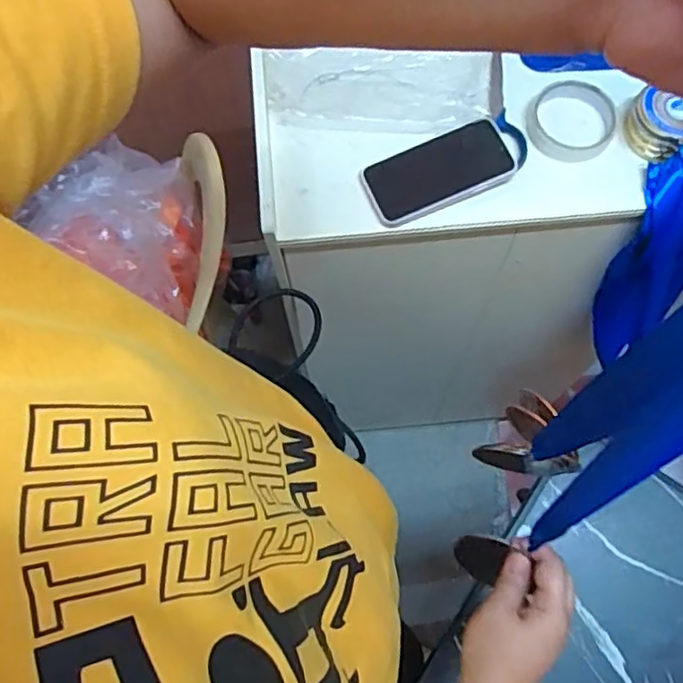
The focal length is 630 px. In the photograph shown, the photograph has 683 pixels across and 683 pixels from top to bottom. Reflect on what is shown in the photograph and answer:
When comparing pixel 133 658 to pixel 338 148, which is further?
pixel 338 148

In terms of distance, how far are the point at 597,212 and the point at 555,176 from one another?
5.6 centimetres

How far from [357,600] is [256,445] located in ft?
0.473

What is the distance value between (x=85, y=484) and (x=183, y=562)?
0.170 feet

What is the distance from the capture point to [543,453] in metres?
0.452

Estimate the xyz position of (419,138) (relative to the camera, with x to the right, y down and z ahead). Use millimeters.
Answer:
(78, -203, 632)

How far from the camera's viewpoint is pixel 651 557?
24.51 inches

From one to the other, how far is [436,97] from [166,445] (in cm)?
52.4

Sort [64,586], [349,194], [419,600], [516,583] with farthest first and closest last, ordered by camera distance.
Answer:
[419,600] → [349,194] → [516,583] → [64,586]

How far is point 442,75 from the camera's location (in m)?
0.649

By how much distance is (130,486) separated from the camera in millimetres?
224

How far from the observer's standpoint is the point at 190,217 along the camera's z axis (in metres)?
0.804

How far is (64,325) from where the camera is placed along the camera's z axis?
242 millimetres

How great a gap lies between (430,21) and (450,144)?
460 millimetres

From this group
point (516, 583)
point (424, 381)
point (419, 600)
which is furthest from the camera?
point (419, 600)

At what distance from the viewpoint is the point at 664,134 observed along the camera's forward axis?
605 mm

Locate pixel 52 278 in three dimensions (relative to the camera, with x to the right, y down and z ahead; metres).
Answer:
(-0.115, -0.025, 0.251)

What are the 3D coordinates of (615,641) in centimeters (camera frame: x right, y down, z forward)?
(25.8, 28.2, 59.4)

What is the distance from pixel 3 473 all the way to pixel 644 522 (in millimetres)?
616

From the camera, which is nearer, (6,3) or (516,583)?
(6,3)

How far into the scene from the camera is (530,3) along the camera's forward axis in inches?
6.22

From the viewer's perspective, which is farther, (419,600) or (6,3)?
(419,600)

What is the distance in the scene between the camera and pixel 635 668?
58.4 cm
